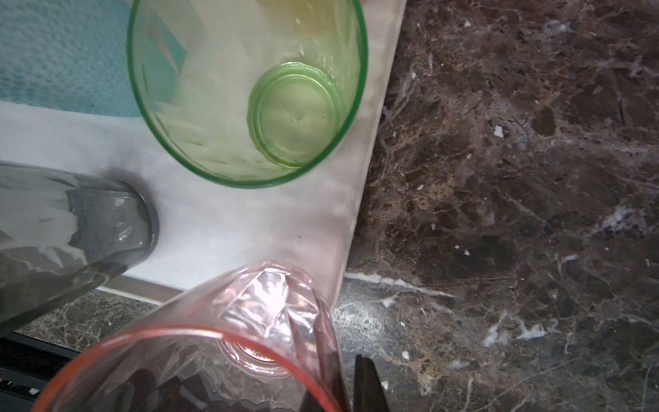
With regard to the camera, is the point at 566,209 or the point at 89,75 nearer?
the point at 89,75

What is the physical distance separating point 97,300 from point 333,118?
218mm

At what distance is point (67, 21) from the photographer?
11.7 cm

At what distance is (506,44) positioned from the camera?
0.176 metres

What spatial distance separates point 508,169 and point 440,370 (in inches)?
5.58

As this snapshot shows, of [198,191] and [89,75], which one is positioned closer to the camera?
[89,75]

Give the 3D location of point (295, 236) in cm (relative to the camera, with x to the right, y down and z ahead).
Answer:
(-2.3, 2.1, 19.3)

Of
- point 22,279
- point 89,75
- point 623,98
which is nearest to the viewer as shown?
point 22,279

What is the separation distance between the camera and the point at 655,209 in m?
0.174

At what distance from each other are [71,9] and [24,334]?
23.7 cm

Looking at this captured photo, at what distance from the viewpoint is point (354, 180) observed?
0.611ft

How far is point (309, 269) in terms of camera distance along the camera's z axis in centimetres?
19.3

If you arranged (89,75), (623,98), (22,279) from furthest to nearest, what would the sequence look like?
(623,98) > (89,75) > (22,279)

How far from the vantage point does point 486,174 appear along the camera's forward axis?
0.597 feet

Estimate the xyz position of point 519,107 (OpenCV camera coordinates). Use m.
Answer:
(0.126, -0.061, 0.178)

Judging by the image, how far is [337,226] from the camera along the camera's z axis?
7.45 inches

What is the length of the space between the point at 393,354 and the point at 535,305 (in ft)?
0.345

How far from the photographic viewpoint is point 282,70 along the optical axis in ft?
0.608

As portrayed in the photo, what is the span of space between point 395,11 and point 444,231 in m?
0.138

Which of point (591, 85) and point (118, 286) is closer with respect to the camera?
point (591, 85)

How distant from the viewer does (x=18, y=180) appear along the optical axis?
124 mm

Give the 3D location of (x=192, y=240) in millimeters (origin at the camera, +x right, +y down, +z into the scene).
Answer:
(-98, 24, 199)

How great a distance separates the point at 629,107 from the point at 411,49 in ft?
0.480
